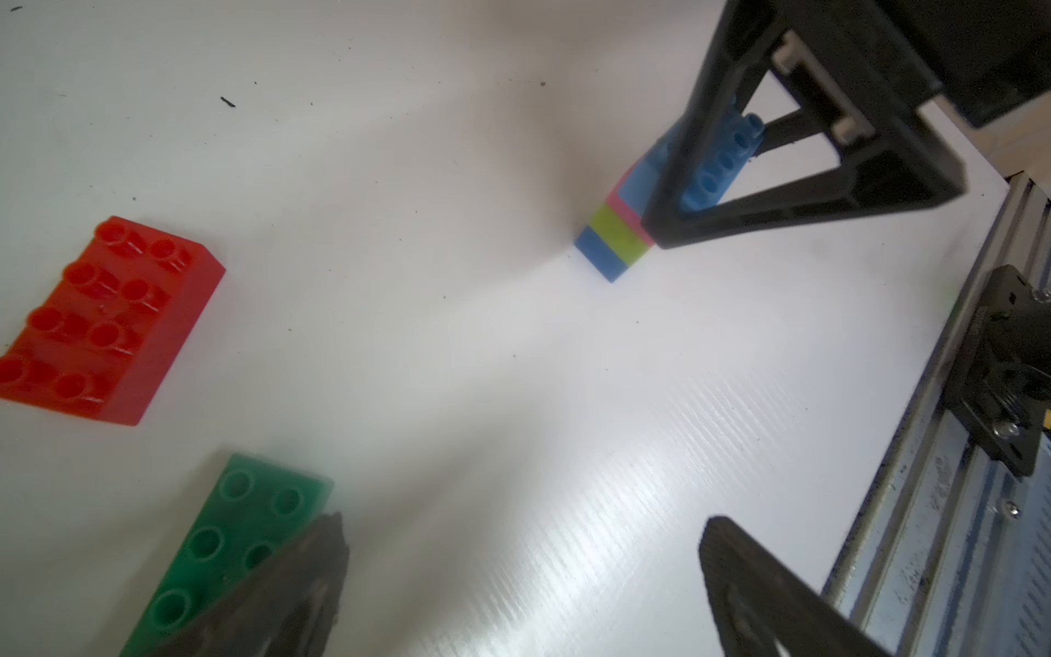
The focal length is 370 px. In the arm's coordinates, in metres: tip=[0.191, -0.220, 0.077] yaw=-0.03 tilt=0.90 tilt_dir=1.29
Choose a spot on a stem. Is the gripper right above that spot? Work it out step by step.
Stem: pixel (612, 244)
Spot straight below the gripper: (477, 517)
Gap right in the image ≈ 0.058 m
Gap up in the image ≈ 0.118 m
Image right, in the arm's axes = (cos(yaw), sin(yaw)) = (cos(-0.03), sin(-0.03)) = (1.000, -0.030)
Image up, in the arm's axes = (-sin(yaw), cos(yaw)) = (0.030, 1.000)
Move = gap right × image right + gap up × image up = 0.058 × (1.000, -0.030) + 0.118 × (0.030, 1.000) = (0.062, 0.116) m
Goal = tip + move = (0.191, -0.220) + (0.062, 0.116) = (0.253, -0.104) m
Distance to move = √(0.062² + 0.116²) = 0.132 m
Lined up (within 0.02 m)? 0.132 ≥ 0.02, so no
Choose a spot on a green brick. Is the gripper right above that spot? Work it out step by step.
Green brick: pixel (226, 546)
Spot straight below the gripper: (477, 517)
Gap right in the image ≈ -0.082 m
Gap up in the image ≈ -0.004 m
Image right, in the arm's axes = (cos(yaw), sin(yaw)) = (cos(-0.03), sin(-0.03)) = (1.000, -0.030)
Image up, in the arm's axes = (-sin(yaw), cos(yaw)) = (0.030, 1.000)
Move = gap right × image right + gap up × image up = -0.082 × (1.000, -0.030) + (-0.004) × (0.030, 1.000) = (-0.082, -0.002) m
Goal = tip + move = (0.191, -0.220) + (-0.082, -0.002) = (0.109, -0.222) m
Distance to move = √((-0.082)² + (-0.002)²) = 0.082 m
Lined up (within 0.02 m)? 0.082 ≥ 0.02, so no
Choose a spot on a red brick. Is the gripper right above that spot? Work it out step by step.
Red brick: pixel (102, 318)
Spot straight below the gripper: (477, 517)
Gap right in the image ≈ -0.134 m
Gap up in the image ≈ 0.061 m
Image right, in the arm's axes = (cos(yaw), sin(yaw)) = (cos(-0.03), sin(-0.03)) = (1.000, -0.030)
Image up, in the arm's axes = (-sin(yaw), cos(yaw)) = (0.030, 1.000)
Move = gap right × image right + gap up × image up = -0.134 × (1.000, -0.030) + 0.061 × (0.030, 1.000) = (-0.132, 0.065) m
Goal = tip + move = (0.191, -0.220) + (-0.132, 0.065) = (0.059, -0.155) m
Distance to move = √((-0.132)² + 0.065²) = 0.147 m
Lined up (within 0.02 m)? 0.147 ≥ 0.02, so no
